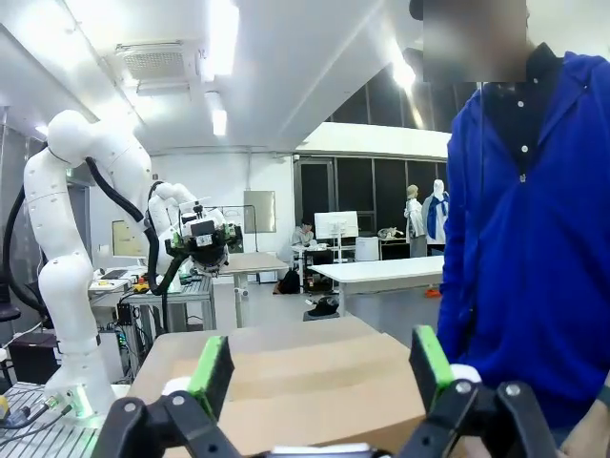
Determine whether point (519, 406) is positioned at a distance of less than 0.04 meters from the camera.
no
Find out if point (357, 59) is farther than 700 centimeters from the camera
no
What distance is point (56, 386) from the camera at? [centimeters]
59.2 centimeters
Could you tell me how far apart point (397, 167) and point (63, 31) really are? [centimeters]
545.4 centimeters
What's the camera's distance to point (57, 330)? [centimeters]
58.6 centimeters
